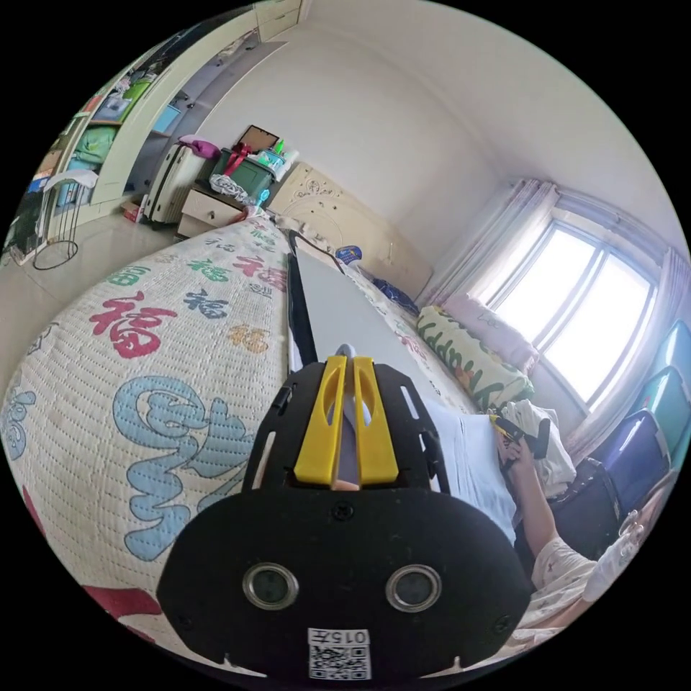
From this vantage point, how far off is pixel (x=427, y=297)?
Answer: 2142 mm
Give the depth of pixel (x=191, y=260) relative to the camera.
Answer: 336 mm
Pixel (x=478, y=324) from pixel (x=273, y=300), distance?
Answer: 1277 mm
